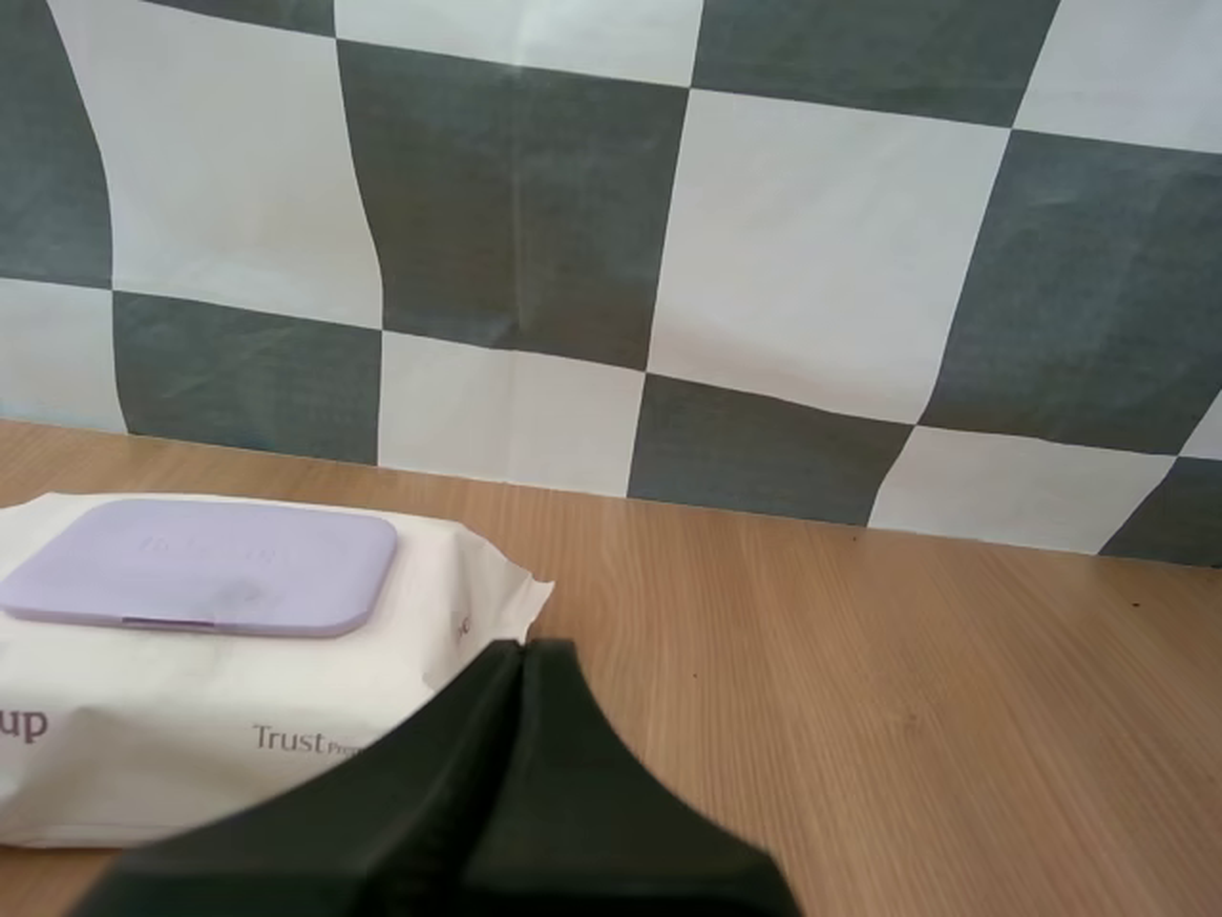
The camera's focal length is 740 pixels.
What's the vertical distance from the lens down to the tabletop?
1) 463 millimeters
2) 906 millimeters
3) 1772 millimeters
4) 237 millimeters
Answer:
4
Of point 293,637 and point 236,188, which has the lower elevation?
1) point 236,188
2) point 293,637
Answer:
2
